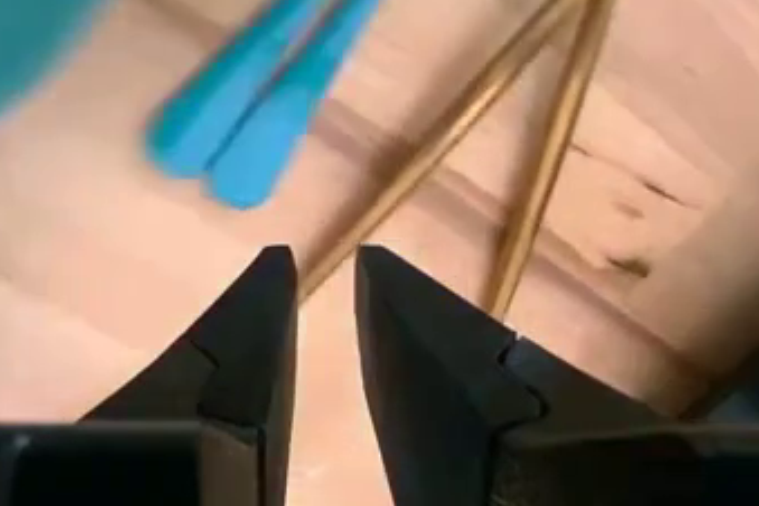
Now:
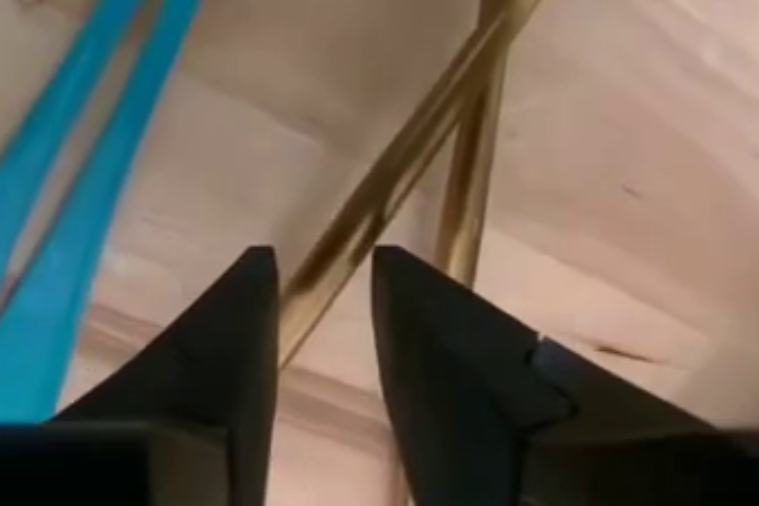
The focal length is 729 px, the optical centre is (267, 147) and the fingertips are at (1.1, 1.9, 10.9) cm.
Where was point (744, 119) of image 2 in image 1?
out of view
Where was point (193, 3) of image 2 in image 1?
out of view
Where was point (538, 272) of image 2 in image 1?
[619, 119]
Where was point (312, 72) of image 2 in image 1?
out of view
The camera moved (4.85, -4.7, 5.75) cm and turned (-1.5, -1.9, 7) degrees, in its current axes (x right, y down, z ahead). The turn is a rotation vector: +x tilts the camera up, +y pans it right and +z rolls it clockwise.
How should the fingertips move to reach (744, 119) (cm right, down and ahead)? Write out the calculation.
In image 1: out of view, so can't triangulate
Estimated depth ≈ 12.4 cm
Right of the camera = (x − centre x) × depth / focal length = (744 − 267) × 12.4 / 729 = 8.1 cm
Down from the camera = (y − centre y) × depth / focal length = (119 − 147) × 12.4 / 729 = -0.5 cm
Offset = (right, down, depth) − fingertips = (8.1, -0.5, 12.4) − (1.1, 1.9, 10.9) = (7.0, -2.4, 1.5) cm
If I closed now, would that point be between the fingertips? no
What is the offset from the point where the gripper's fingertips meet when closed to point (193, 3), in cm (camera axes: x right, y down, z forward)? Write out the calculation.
In image 1: out of view, so can't triangulate
Estimated depth ≈ 10.5 cm
Right of the camera = (x − centre x) × depth / focal length = (193 − 267) × 10.5 / 729 = -1.1 cm
Down from the camera = (y − centre y) × depth / focal length = (3 − 147) × 10.5 / 729 = -2.1 cm
Offset = (right, down, depth) − fingertips = (-1.1, -2.1, 10.5) − (1.1, 1.9, 10.9) = (-2.2, -4.0, -0.4) cm
If I closed now, would that point be between the fingertips? no
